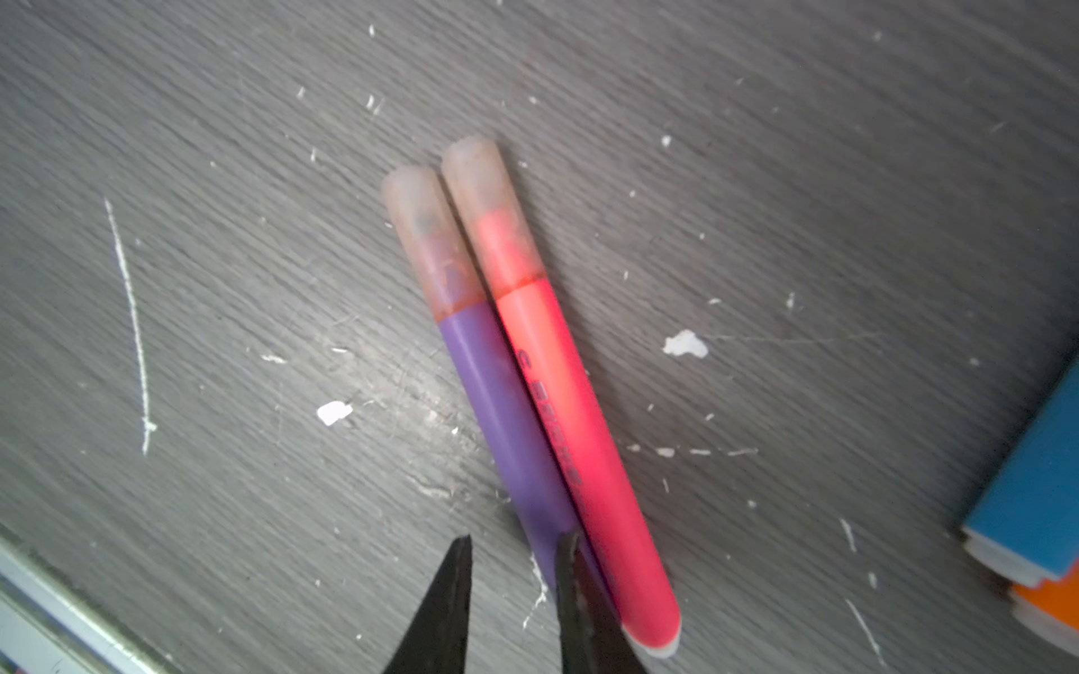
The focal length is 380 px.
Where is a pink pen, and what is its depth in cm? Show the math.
Position in the image: (577, 420)
Edge pixels: (538, 409), (591, 388)
Apparent span = √((591 - 538)² + (409 - 388)²) = 57 px
Real span ≈ 1.4 cm
Depth = focal length · real span / apparent span = 380 · 1.4 / 57 = 9.3 cm
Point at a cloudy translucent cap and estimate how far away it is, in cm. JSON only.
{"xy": [431, 233], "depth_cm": 9.6}
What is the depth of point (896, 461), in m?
0.098
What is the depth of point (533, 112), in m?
0.100
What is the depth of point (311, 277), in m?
0.115
